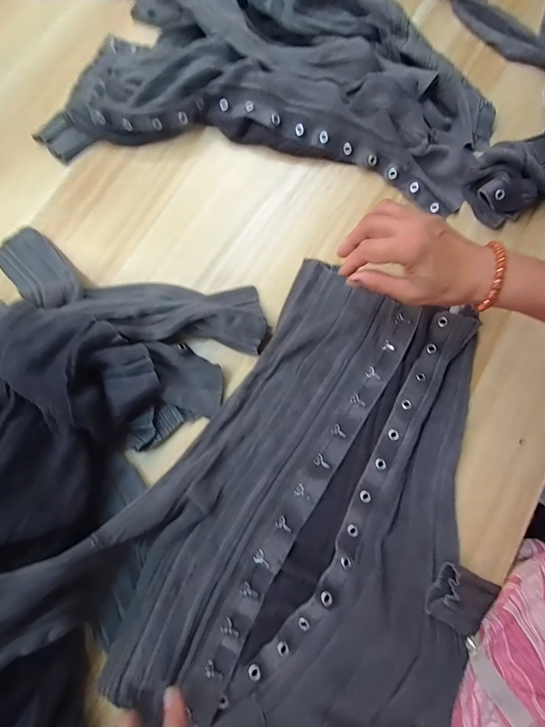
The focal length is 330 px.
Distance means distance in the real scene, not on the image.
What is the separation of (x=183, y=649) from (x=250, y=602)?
7.1 centimetres

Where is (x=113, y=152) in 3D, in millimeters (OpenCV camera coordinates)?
(-210, -286, 436)

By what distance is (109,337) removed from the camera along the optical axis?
34.1 cm

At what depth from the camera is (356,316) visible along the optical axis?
14.77 inches

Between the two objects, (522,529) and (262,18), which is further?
(262,18)

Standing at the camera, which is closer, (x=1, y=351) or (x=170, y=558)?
(x=1, y=351)

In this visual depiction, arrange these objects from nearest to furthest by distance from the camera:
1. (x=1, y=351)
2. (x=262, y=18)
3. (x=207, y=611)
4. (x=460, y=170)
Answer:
(x=1, y=351), (x=207, y=611), (x=460, y=170), (x=262, y=18)

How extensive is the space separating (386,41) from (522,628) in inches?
25.20

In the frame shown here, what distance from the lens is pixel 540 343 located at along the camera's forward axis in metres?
0.351

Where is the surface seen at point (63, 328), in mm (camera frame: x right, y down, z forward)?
(-195, -36, 323)

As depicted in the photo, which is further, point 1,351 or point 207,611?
point 207,611

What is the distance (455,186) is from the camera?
1.276ft

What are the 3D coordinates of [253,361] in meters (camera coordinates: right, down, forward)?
(-0.021, -0.005, 0.392)

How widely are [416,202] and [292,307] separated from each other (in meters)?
0.212

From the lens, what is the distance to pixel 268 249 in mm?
402

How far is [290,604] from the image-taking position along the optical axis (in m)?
0.349

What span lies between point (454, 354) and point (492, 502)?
16.5cm

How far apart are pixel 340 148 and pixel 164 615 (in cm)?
55.9

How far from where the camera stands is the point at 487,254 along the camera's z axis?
10.61 inches

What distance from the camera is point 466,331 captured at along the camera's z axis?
1.164 ft

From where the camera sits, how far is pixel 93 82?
1.388 ft

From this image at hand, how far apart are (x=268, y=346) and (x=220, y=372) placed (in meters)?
0.063

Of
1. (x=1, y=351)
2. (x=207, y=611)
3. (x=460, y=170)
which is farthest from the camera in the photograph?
(x=460, y=170)
